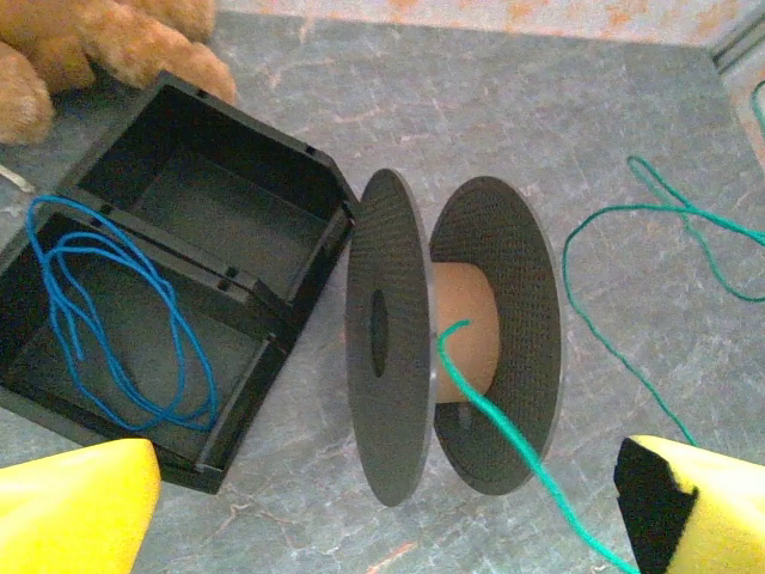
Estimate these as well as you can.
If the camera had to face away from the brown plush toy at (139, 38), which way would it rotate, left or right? Right
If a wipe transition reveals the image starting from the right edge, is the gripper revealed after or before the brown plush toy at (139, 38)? Before
